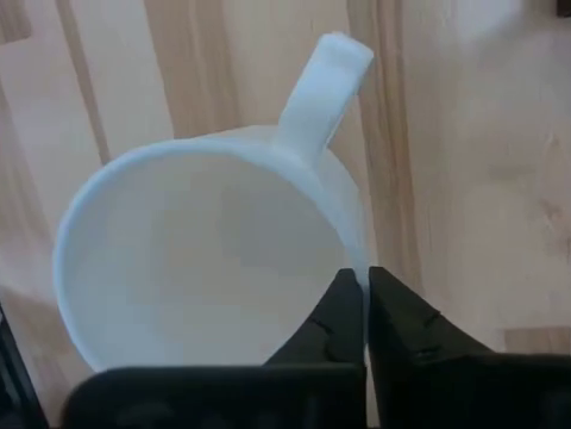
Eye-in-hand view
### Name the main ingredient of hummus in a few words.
chickpeas

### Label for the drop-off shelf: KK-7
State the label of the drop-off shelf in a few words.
KK-7

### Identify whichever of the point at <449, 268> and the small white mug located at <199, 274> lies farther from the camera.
The point at <449, 268>, it's more distant.

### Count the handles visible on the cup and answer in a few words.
one handle

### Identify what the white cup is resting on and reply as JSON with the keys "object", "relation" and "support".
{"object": "white cup", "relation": "on", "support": "wooden surface"}

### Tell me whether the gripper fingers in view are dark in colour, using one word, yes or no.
Yes

